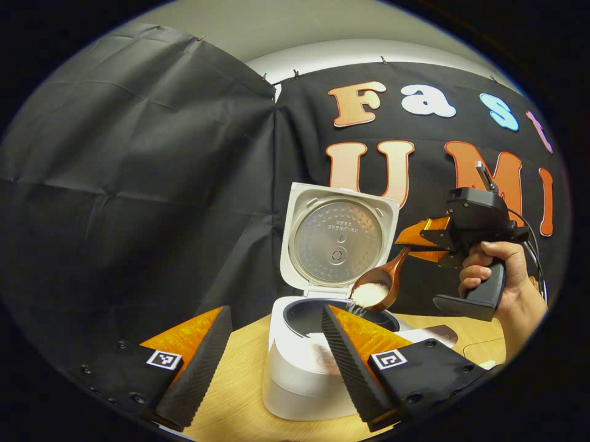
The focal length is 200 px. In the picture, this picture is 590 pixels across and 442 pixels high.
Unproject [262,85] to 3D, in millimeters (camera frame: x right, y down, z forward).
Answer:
(-181, -1006, 977)

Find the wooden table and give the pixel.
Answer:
[235, 405]

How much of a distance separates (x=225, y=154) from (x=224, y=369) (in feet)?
2.62

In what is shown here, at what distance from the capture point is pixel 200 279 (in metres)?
0.61

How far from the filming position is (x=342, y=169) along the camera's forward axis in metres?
0.73

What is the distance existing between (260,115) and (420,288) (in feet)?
3.85

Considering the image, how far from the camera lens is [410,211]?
56.9 cm

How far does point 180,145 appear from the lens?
532 mm

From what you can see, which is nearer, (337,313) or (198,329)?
(198,329)

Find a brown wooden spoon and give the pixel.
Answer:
(377, 288)

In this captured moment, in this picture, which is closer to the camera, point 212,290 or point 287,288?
point 212,290

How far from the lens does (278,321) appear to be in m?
0.26

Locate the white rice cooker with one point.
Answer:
(303,374)

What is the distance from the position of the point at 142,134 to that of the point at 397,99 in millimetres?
997

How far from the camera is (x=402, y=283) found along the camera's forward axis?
595 mm

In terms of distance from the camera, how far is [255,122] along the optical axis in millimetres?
883

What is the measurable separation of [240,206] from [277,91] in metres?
1.05

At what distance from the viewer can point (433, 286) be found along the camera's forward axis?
53.2cm

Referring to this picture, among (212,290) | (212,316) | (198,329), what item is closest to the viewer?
(198,329)

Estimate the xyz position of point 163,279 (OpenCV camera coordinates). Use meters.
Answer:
(-0.417, 0.215, 0.500)
